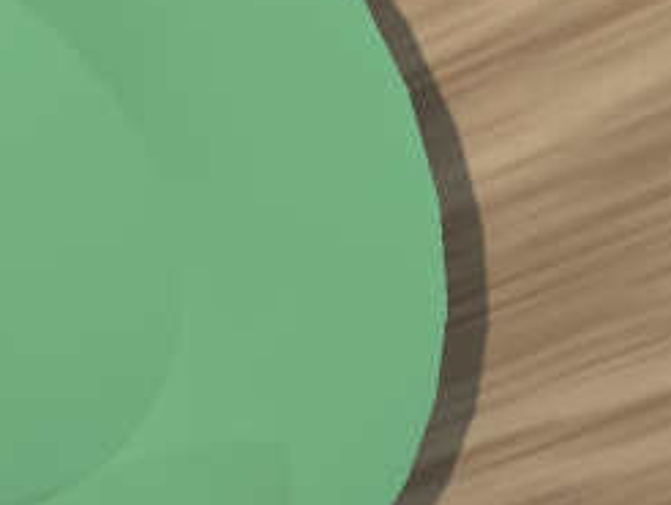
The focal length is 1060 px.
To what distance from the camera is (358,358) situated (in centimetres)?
21.3

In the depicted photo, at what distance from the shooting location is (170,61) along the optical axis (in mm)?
192

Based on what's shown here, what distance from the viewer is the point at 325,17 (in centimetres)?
17.8

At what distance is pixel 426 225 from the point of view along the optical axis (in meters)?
0.194
